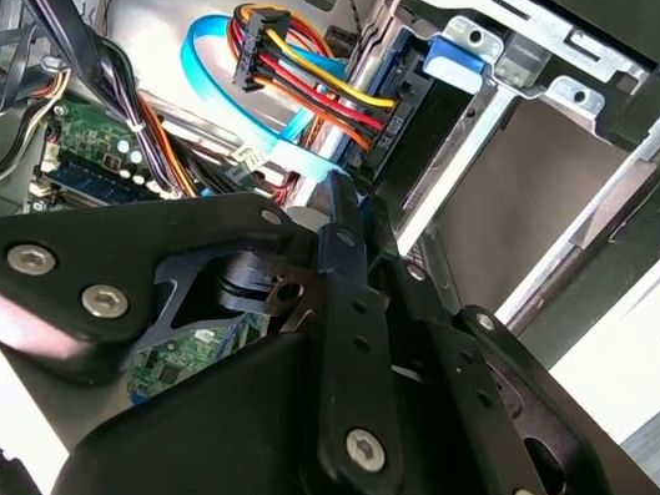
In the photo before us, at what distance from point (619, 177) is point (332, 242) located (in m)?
0.092

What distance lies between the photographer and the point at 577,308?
0.161 m

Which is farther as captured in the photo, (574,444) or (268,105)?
(268,105)

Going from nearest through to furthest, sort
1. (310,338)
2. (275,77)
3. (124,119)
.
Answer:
(310,338), (275,77), (124,119)

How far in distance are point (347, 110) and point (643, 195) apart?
8.9cm

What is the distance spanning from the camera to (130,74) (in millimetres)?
232

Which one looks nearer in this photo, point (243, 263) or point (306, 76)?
point (243, 263)

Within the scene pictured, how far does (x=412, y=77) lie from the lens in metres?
0.148

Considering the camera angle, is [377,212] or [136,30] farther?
[136,30]

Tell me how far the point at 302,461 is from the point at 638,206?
0.128 m

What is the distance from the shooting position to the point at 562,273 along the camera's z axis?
16.0cm

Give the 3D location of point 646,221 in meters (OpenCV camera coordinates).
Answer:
(0.092, -0.008, 0.145)

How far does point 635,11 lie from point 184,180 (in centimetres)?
20.6

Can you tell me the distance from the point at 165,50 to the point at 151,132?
0.078 metres

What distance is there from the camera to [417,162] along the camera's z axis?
16.2cm

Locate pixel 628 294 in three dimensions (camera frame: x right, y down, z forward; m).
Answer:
(0.094, 0.015, 0.158)

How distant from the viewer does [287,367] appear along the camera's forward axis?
0.081 metres

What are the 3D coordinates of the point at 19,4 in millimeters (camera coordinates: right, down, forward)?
(-176, -138, 269)

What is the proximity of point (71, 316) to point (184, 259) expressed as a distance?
0.027m

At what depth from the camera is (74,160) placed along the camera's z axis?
12.02 inches

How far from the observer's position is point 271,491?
61mm

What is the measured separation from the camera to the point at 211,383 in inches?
2.84

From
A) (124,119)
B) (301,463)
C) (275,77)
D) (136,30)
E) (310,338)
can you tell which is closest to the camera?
(301,463)
